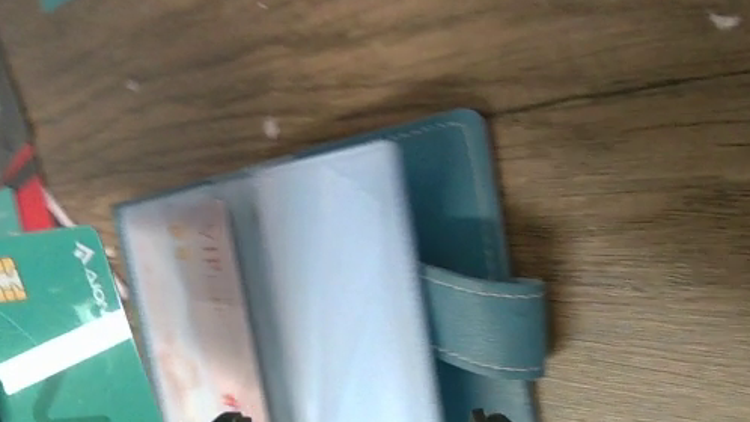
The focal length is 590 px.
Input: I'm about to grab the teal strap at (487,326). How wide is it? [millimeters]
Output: ~25 millimeters.
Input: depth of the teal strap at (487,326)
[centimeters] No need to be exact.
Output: ~13 centimeters.
